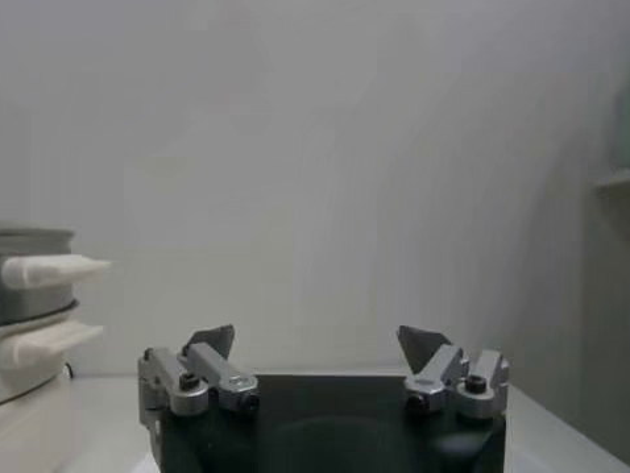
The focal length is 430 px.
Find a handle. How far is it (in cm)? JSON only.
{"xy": [30, 347], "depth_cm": 31.7}
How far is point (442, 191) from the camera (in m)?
0.71
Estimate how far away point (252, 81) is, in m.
0.69
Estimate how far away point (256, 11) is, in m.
0.69
